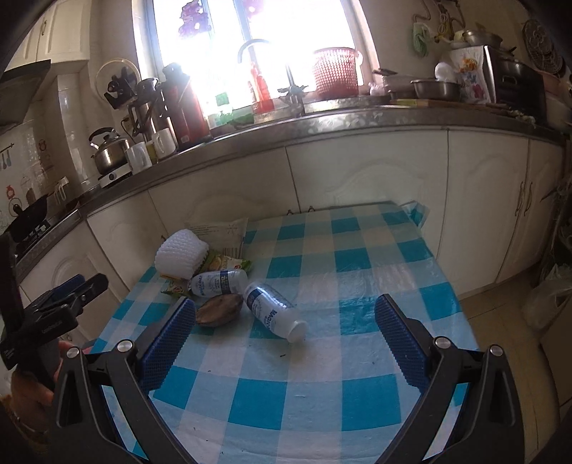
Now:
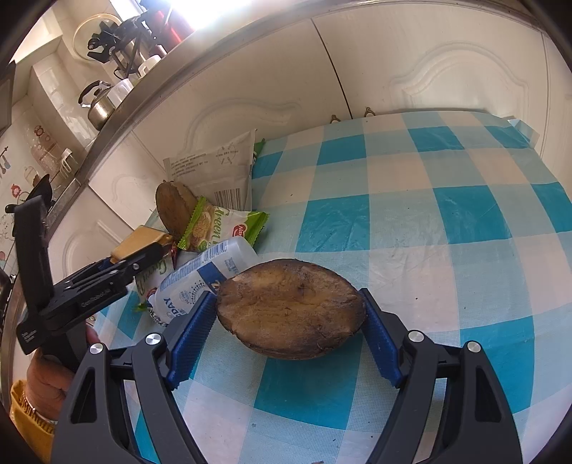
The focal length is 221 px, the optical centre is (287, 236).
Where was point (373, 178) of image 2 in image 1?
[305, 247]
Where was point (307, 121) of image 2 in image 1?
[272, 212]
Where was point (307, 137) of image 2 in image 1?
[272, 223]
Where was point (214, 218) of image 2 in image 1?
[223, 261]
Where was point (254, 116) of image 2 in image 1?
[240, 204]
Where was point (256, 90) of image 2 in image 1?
[244, 188]
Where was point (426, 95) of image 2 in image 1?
[348, 196]
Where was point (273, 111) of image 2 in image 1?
[252, 203]
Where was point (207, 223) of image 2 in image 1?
[219, 263]
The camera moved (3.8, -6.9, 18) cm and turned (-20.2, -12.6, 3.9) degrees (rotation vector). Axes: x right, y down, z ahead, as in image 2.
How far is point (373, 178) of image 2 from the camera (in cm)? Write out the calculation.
Same point in image 1: (305, 247)
Lens distortion: too large to triangulate
Estimated depth ≈ 18.2 cm
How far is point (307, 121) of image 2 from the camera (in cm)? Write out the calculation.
Same point in image 1: (272, 212)
Lens distortion: too large to triangulate
Estimated depth ≈ 30.1 cm
